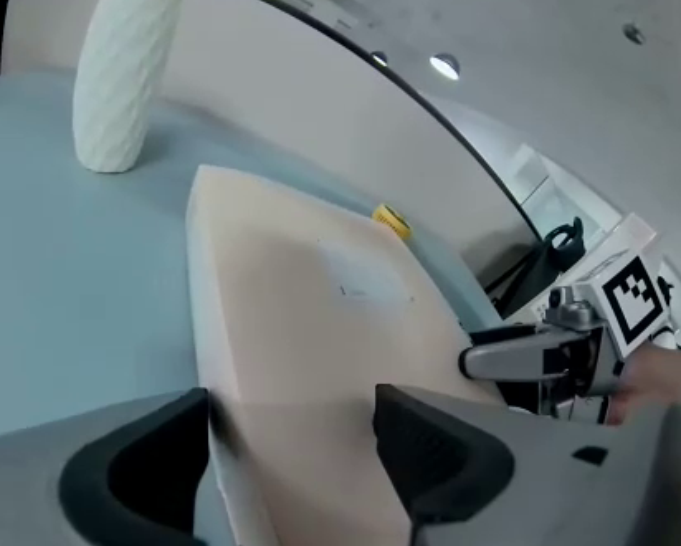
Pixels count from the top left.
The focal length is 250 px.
camera proximity the surface at x=465, y=305 vs the surface at x=128, y=210: surface at x=128, y=210
farther one between the surface at x=152, y=81 and the surface at x=352, y=143: surface at x=352, y=143
the surface at x=90, y=245 camera range (inches): 4.6
dist the surface at x=465, y=305 to the surface at x=412, y=57 (inches): 277.9
the surface at x=412, y=57 depth (inches): 193.7
Euclidean distance the surface at x=90, y=245 to the surface at x=152, y=81 (inches): 5.5
distance from camera to the surface at x=255, y=340 (inches): 3.6
the surface at x=128, y=210 to the surface at x=255, y=340 dist (inches): 6.8
